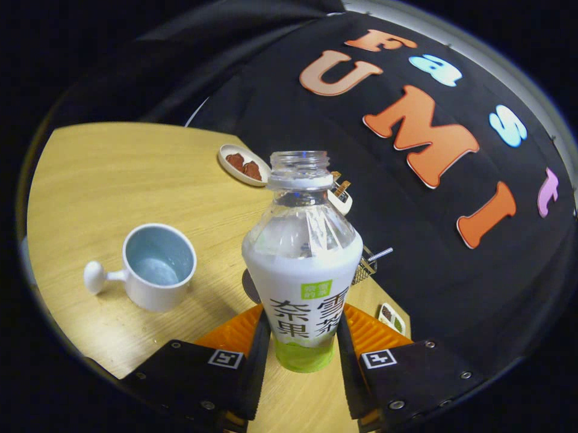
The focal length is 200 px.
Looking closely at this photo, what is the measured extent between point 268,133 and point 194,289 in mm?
736

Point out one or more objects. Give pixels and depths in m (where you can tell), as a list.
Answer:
- small white plate (242, 164): 0.614 m
- white cup (158, 265): 0.194 m
- wooden table (113, 175)
- small dish (392, 317): 0.442 m
- dark round coaster (248, 285): 0.273 m
- wire basket (366, 267)

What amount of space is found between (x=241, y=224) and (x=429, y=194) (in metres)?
0.556

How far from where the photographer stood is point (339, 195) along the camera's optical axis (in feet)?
1.534

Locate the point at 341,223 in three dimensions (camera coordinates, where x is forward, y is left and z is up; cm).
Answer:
(8.5, -2.3, -0.3)

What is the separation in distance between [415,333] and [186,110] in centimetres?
164.7

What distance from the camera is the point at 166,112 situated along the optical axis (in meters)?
0.699

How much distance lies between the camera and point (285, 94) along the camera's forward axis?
2.268ft

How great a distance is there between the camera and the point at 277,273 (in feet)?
0.242

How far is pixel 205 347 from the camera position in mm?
67

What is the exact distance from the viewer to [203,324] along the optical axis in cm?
18.4

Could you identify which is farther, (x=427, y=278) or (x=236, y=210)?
(x=427, y=278)

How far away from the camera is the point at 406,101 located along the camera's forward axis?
1.575ft

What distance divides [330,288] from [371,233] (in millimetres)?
600

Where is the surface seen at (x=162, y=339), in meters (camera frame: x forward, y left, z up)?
(0.136, 0.142, -0.148)

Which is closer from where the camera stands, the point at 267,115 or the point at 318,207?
the point at 318,207

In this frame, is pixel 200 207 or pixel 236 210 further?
pixel 236 210

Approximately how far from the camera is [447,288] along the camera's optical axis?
49.6cm
